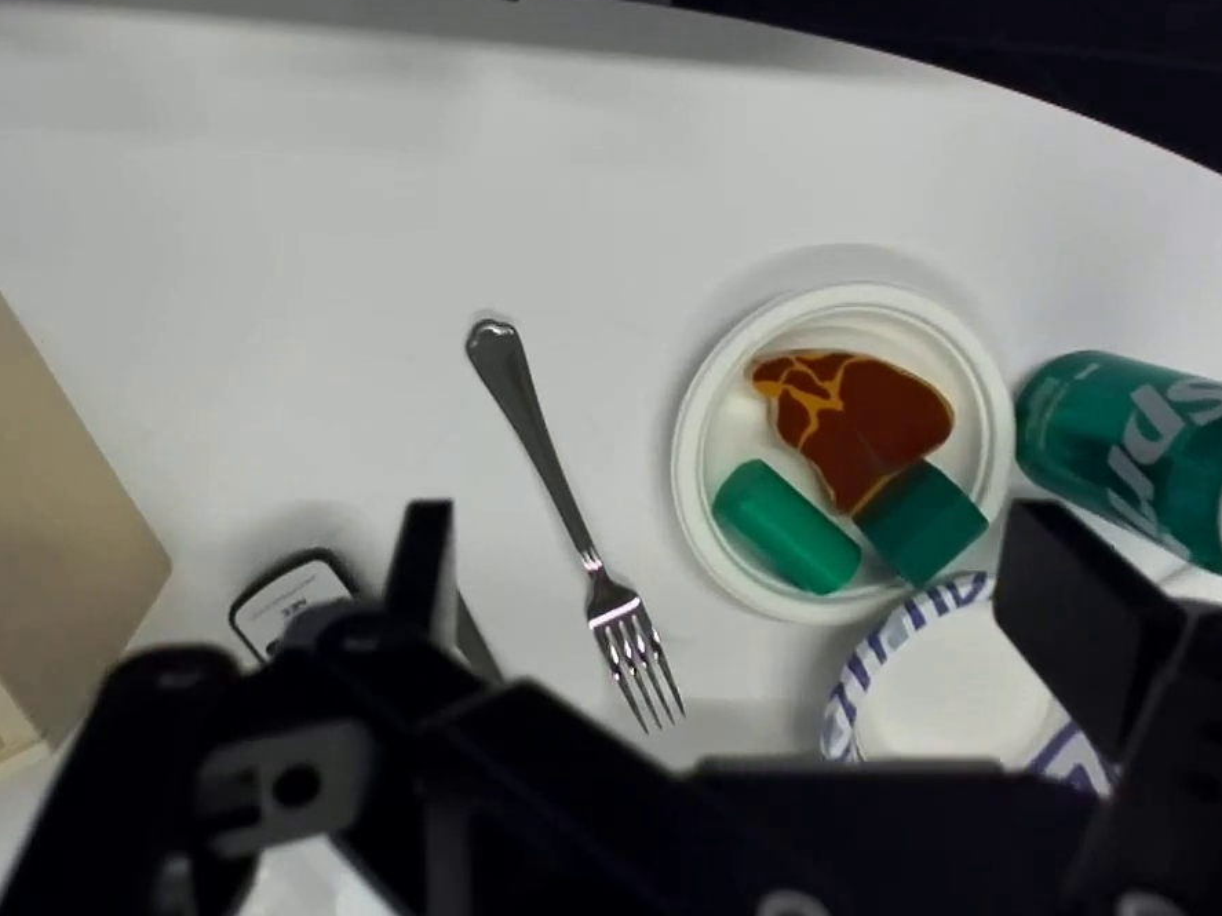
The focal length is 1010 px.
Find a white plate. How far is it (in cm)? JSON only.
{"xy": [697, 475], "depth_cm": 43.0}
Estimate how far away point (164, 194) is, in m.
0.389
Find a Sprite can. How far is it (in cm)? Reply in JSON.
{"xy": [1146, 448], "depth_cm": 38.1}
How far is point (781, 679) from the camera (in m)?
0.471
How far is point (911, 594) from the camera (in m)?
0.448
